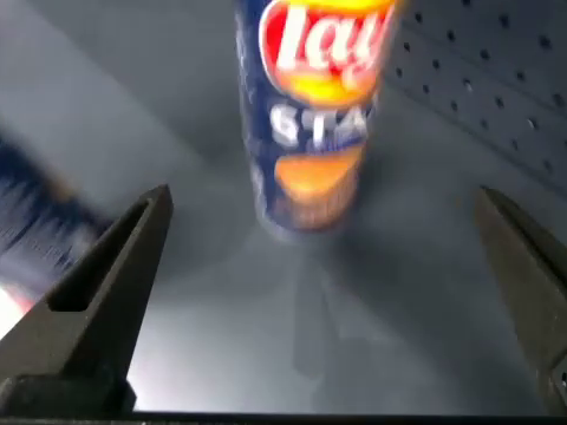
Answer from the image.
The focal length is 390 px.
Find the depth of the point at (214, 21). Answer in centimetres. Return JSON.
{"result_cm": 35.7}

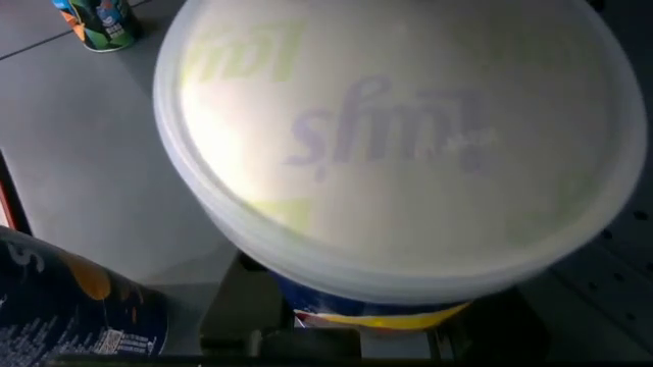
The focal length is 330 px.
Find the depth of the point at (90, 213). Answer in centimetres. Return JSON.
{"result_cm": 27.8}

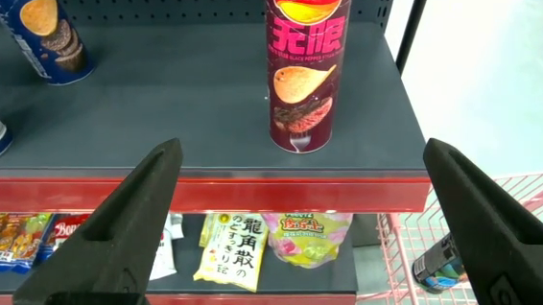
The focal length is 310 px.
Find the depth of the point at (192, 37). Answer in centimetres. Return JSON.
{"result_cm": 48.4}

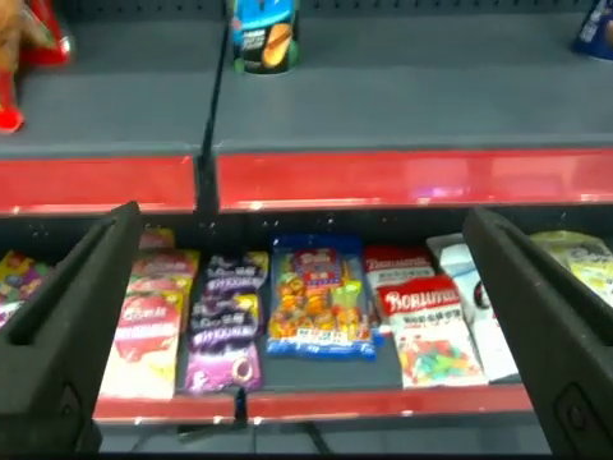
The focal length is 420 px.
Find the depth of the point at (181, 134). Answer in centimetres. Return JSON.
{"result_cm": 31.4}

